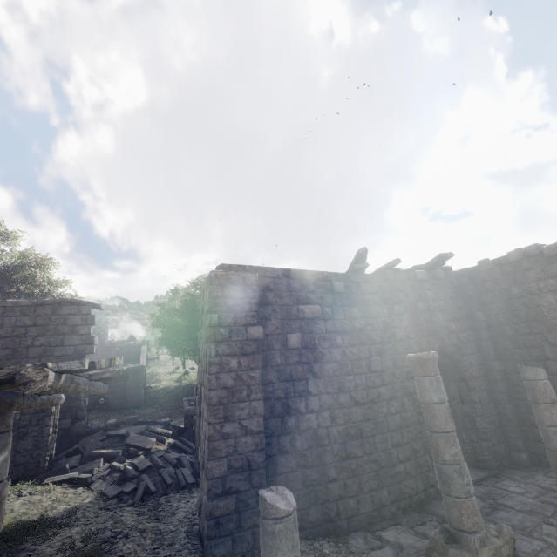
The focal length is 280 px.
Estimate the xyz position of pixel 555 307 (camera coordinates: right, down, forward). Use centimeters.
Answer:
(866, 93, 868)

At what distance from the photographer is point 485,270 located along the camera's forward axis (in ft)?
35.0

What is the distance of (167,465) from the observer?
10013 millimetres

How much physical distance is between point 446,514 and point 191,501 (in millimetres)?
6942

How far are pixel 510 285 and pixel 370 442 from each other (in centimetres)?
744

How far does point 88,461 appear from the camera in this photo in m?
10.7

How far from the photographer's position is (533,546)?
5658mm

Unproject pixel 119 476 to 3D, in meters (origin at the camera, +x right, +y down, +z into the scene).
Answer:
(-5.13, 6.43, 9.02)

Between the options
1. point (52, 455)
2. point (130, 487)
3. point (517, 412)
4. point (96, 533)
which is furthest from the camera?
point (52, 455)

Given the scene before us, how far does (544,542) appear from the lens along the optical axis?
18.7 ft

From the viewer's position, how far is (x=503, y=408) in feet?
31.6

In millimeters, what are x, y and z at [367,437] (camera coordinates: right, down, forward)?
(2499, 4474, 7807)

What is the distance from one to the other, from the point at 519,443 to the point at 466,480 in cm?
647

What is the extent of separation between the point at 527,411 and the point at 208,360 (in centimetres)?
1059

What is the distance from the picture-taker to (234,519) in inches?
233

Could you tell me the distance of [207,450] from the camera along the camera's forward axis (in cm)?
623

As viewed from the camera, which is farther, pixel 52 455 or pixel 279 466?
pixel 52 455

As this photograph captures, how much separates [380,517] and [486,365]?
21.4 feet

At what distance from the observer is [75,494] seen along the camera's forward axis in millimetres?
8573

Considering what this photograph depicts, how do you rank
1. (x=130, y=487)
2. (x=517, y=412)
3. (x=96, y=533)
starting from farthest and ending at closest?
(x=517, y=412), (x=130, y=487), (x=96, y=533)

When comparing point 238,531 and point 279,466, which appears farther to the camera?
point 279,466

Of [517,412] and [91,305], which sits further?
[91,305]

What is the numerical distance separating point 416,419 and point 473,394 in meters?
2.70
